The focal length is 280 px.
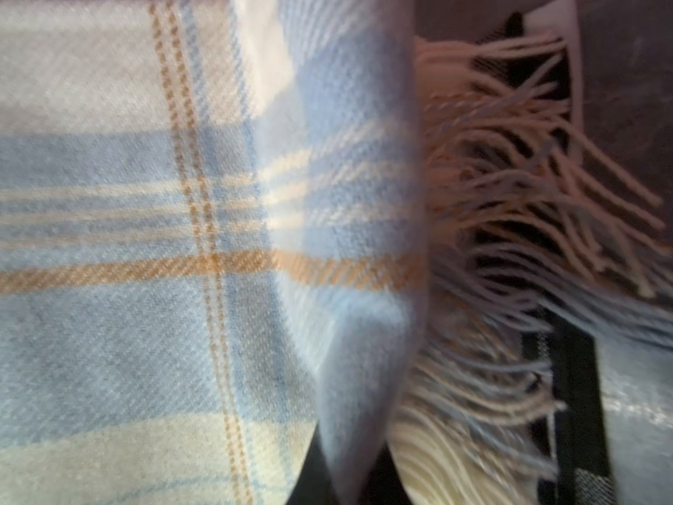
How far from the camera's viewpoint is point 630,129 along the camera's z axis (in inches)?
4.77

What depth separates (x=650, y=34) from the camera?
0.115 metres

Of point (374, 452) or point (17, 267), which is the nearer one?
point (374, 452)

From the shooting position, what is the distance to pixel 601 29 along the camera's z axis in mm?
125

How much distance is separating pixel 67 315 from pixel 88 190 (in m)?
0.040

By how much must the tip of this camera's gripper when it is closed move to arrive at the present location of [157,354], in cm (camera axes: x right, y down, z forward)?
(-6.5, -1.6, 0.5)

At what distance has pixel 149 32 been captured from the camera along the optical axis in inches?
3.15

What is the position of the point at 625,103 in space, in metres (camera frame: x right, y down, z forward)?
(0.130, -0.062, 0.122)

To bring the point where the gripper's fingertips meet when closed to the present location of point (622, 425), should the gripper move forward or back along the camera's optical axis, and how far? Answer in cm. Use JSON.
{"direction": "forward", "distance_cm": 3.7}

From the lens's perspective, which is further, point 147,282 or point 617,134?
point 617,134

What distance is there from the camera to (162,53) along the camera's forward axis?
0.082m

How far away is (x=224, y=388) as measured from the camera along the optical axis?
104mm

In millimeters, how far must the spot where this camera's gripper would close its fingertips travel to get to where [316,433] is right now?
23

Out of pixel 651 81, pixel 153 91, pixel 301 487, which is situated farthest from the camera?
pixel 651 81

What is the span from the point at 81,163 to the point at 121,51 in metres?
0.034

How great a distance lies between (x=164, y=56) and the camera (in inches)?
3.23

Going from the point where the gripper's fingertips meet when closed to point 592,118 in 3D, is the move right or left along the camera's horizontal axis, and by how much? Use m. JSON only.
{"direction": "right", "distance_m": 0.117}

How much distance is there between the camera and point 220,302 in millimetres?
101

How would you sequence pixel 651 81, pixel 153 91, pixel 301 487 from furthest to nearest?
1. pixel 651 81
2. pixel 153 91
3. pixel 301 487

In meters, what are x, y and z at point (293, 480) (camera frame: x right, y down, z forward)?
(-0.016, 0.082, 0.111)

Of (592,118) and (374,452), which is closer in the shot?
(374,452)

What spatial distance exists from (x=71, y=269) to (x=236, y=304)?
2.10 inches

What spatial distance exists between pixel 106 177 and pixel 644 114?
21.2 centimetres

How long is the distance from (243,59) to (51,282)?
91 millimetres

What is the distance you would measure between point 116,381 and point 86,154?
0.071 m

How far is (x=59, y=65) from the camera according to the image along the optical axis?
8.3 cm

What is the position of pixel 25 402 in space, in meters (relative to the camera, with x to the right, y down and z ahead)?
(-0.100, 0.045, 0.095)
